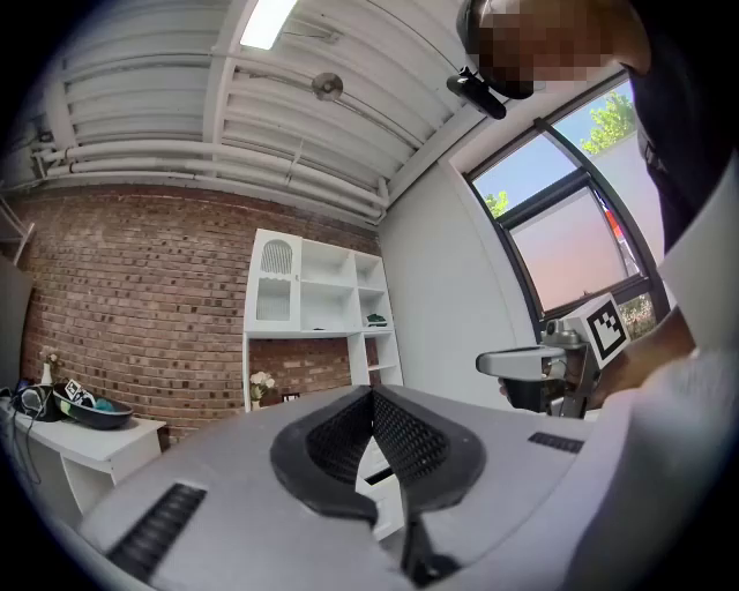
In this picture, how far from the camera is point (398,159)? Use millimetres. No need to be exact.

approx. 1654mm

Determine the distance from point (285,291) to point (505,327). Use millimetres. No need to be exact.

approx. 1433mm

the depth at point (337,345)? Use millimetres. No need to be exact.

approx. 1404mm

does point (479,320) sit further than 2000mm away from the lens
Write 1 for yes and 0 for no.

0

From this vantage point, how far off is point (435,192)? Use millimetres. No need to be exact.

approx. 1535mm

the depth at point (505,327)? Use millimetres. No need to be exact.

approx. 984mm

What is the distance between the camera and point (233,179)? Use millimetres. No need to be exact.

approx. 1168mm

